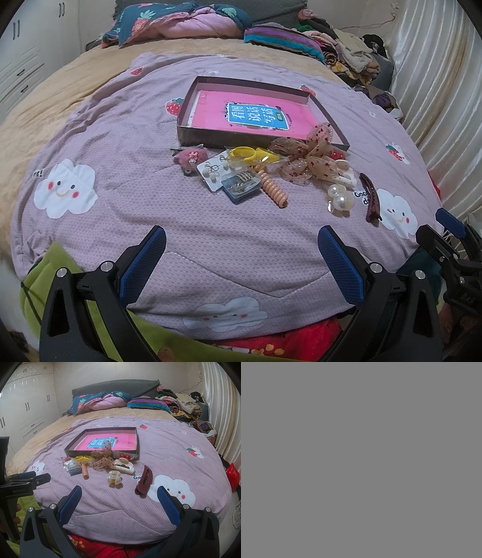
Query: How far off is the shallow brown box seen at (72, 451) from the dotted sheer bow seen at (102, 460), in cm? A rough figure will do. Tell me briefly.
Result: Just about 16 cm.
Query: How far off is the white clip seen at (124, 467) from whoever took this picture, in cm? A rough figure will do. Tell me briefly.
Result: 28 cm.
Query: The shallow brown box seen at (72, 451) or the dotted sheer bow seen at (102, 460): which one is farther away from the camera? Tell me briefly.
Result: It's the shallow brown box.
Query: Estimate the camera's range to pixel (118, 390). Measure in cm. A rough figure will do. Tell me briefly.
Result: Close to 163 cm.
Query: Depth-wise, which is further back, pixel (101, 406) or pixel (150, 483)? Tell me briefly.
Result: That's pixel (101, 406).
Query: closest to cam between pixel (89, 435) and pixel (82, 418)? Tell me briefly.
Result: Looks like pixel (89, 435).
Query: Estimate the real-world distance between pixel (150, 483) and the white clip seen at (124, 467). Measure in cm. A rough figure will do. Tell me briefly.
Result: ~9 cm
